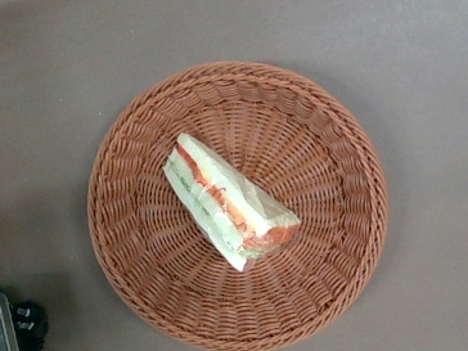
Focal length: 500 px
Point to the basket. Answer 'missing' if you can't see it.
127,261
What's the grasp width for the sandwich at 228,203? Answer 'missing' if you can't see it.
0.061 m
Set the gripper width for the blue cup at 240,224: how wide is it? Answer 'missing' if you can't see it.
missing
